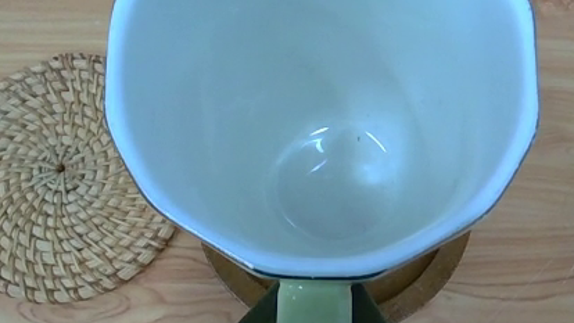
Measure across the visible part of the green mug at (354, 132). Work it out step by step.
Actual size ≈ 7.2 cm
Edges: (184, 229), (533, 32)
Size in pixels = √((533 − 184)² + (229 − 32)²) = 401 px
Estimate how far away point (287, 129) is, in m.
0.150
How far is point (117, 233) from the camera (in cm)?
21.7
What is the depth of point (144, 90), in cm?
10.5
